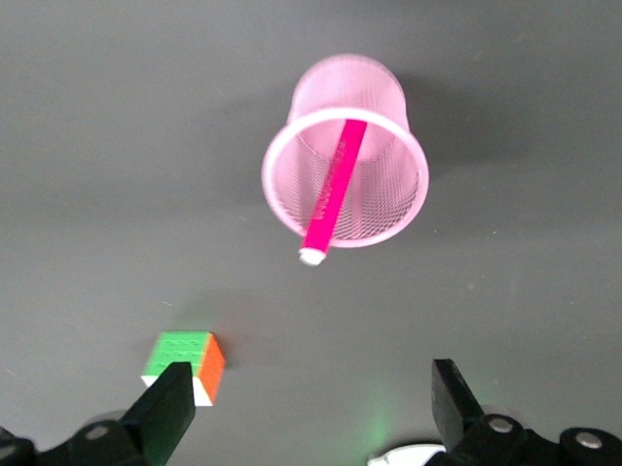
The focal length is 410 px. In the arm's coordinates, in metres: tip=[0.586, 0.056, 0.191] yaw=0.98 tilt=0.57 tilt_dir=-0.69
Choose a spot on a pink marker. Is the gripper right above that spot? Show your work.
Pink marker: pixel (314, 248)
Going straight down, the gripper lands at: (329, 252)
Gap right in the picture ≈ -0.009 m
Gap up in the picture ≈ 0.004 m
Picture right, in the arm's axes = (cos(yaw), sin(yaw)) = (cos(0.98), sin(0.98)) = (0.557, 0.830)
Picture up, in the arm's axes = (-sin(yaw), cos(yaw)) = (-0.830, 0.557)
Move = gap right × picture right + gap up × picture up = -0.009 × (0.557, 0.830) + 0.004 × (-0.830, 0.557) = (-0.008, -0.005) m
Target = tip + move = (0.586, 0.056) + (-0.008, -0.005) = (0.578, 0.051) m
Distance to move = √((-0.008)² + (-0.005)²) = 0.009 m
Lined up (within 0.02 m)? 0.009 < 0.02, so yes
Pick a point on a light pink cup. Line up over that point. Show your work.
Light pink cup: pixel (347, 86)
Going straight down, the gripper lands at: (329, 252)
Gap right in the picture ≈ 0.009 m
Gap up in the picture ≈ 0.076 m
Picture right, in the arm's axes = (cos(yaw), sin(yaw)) = (cos(0.98), sin(0.98)) = (0.557, 0.830)
Picture up, in the arm's axes = (-sin(yaw), cos(yaw)) = (-0.830, 0.557)
Move = gap right × picture right + gap up × picture up = 0.009 × (0.557, 0.830) + 0.076 × (-0.830, 0.557) = (-0.058, 0.050) m
Target = tip + move = (0.586, 0.056) + (-0.058, 0.050) = (0.528, 0.106) m
Distance to move = √((-0.058)² + 0.050²) = 0.077 m
Lined up before the move (within 0.02 m)? 0.077 ≥ 0.02, so no
